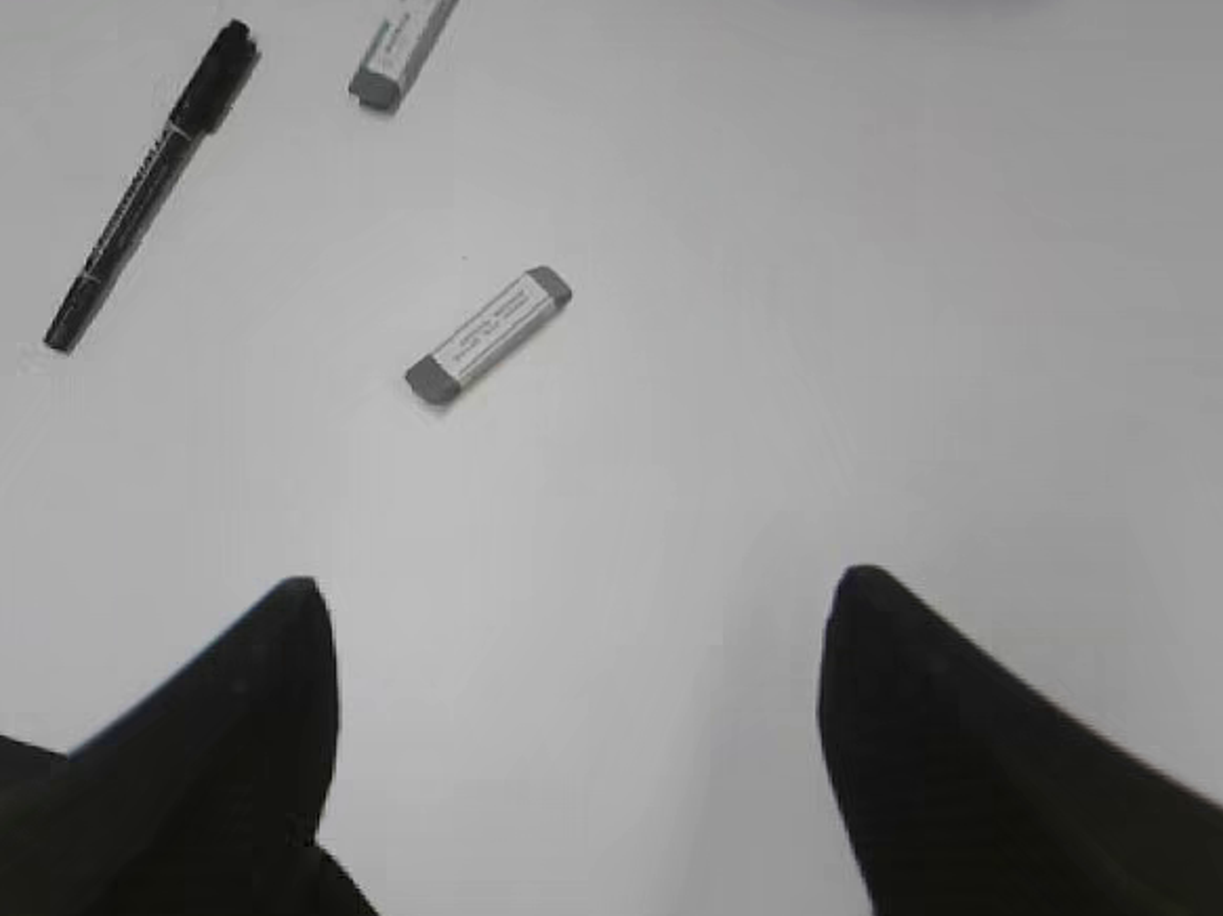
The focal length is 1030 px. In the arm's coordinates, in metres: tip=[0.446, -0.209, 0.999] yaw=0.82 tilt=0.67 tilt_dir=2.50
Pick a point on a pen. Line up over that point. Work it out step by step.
Pen: pixel (148, 181)
Spot straight below the gripper: (625, 677)
Offset right in the picture ≈ -0.167 m
Offset up in the picture ≈ 0.173 m
Picture right, in the arm's axes = (cos(yaw), sin(yaw)) = (cos(0.82), sin(0.82)) = (0.682, 0.731)
Picture up, in the arm's axes = (-sin(yaw), cos(yaw)) = (-0.731, 0.682)
Move = offset right × picture right + offset up × picture up = -0.167 × (0.682, 0.731) + 0.173 × (-0.731, 0.682) = (-0.240, -0.004) m
Target = tip + move = (0.446, -0.209) + (-0.240, -0.004) = (0.206, -0.213) m
Length of the move = √((-0.240)² + (-0.004)²) = 0.240 m
Lined up already (within 0.02 m)? 0.240 ≥ 0.02, so no
